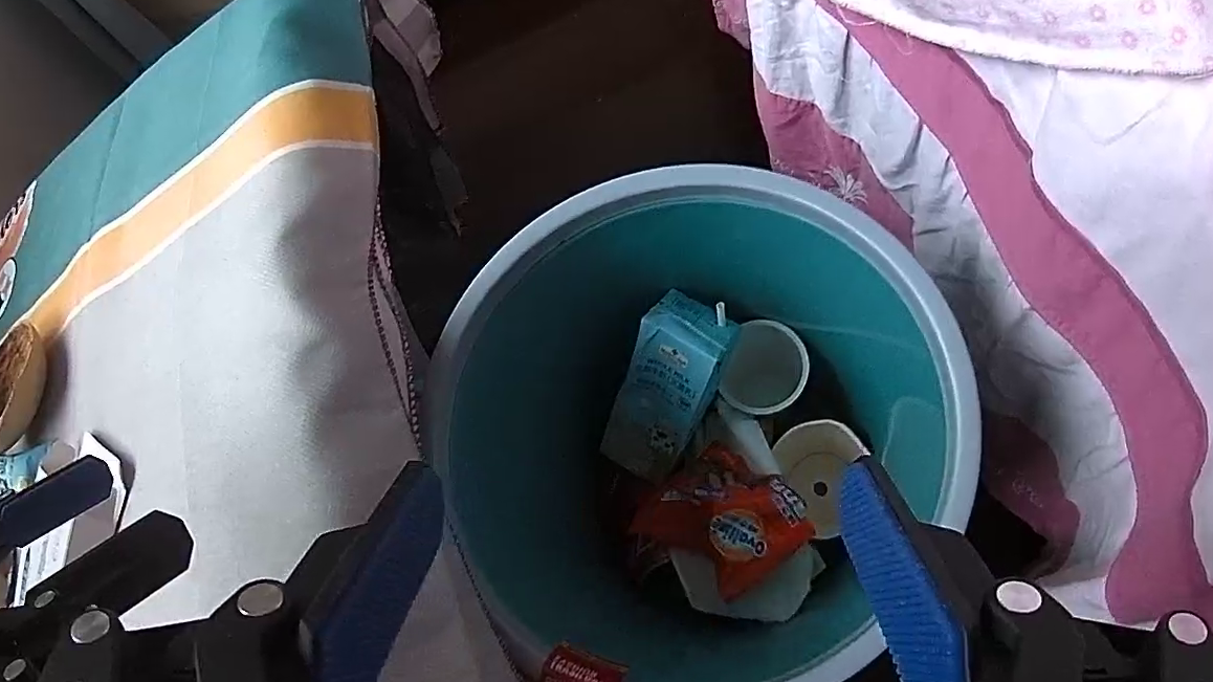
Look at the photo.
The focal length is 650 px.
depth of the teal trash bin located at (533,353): 13 inches
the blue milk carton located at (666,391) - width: 2 inches
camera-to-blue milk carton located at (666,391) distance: 14 inches
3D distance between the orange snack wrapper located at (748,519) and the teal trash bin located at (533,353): 6 inches
